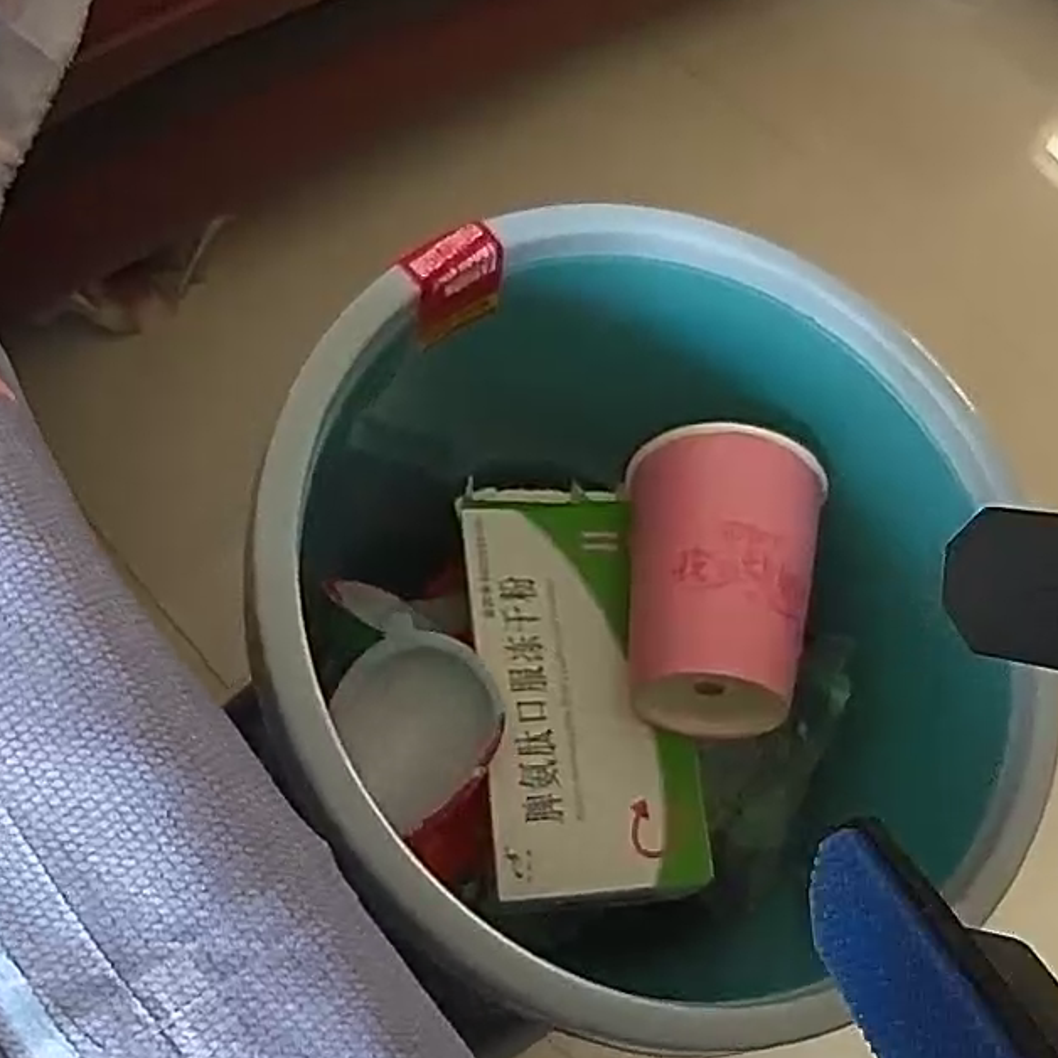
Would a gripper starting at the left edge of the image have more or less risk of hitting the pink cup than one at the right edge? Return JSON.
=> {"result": "less"}
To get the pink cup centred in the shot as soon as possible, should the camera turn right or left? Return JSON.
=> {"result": "right"}
